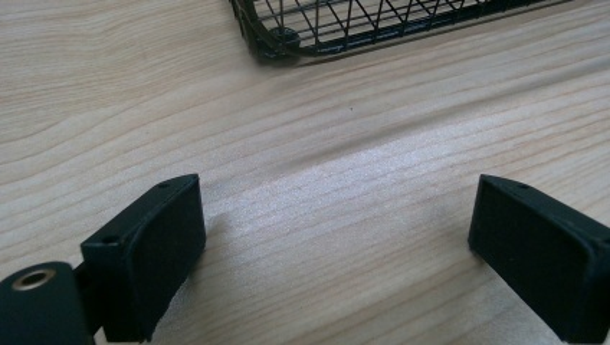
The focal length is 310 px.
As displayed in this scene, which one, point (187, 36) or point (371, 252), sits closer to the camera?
point (371, 252)

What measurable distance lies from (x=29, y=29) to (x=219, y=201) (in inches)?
5.21

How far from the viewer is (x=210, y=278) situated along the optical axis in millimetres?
96

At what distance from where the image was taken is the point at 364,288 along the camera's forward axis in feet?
0.309

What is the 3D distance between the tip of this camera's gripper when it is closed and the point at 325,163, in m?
0.011

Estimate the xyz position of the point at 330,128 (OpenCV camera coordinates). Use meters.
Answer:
(0.010, -0.017, 0.121)

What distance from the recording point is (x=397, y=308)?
9.1 cm

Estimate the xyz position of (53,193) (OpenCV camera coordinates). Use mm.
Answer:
(-88, 7, 109)

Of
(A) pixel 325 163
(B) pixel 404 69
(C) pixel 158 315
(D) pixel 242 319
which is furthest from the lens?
(B) pixel 404 69

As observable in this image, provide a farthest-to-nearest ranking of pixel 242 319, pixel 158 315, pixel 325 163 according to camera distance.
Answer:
pixel 325 163 > pixel 242 319 > pixel 158 315

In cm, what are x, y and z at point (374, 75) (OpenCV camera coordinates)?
(3.0, -4.2, 13.3)

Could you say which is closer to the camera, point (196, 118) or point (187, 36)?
point (196, 118)

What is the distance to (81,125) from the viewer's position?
122mm

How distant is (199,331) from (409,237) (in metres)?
0.070

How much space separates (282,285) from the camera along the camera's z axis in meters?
0.095

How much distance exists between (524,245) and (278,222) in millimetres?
68

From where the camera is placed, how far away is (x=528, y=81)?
0.131m

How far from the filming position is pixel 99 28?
147mm

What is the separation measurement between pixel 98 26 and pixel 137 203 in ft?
0.411

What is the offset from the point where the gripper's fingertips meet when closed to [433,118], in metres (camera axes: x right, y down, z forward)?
(0.041, -0.029, 0.009)

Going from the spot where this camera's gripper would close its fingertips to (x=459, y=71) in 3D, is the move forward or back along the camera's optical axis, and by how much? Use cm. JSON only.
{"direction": "forward", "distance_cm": 2.1}

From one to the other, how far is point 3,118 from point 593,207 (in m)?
0.221

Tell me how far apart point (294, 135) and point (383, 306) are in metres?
0.066

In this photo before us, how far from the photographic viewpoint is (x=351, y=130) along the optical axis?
12.1cm

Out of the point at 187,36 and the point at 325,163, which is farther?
the point at 187,36

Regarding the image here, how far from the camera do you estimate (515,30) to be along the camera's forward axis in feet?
0.478

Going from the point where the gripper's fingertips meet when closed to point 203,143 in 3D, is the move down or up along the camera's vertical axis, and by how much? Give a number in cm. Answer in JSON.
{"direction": "up", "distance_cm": 1.9}
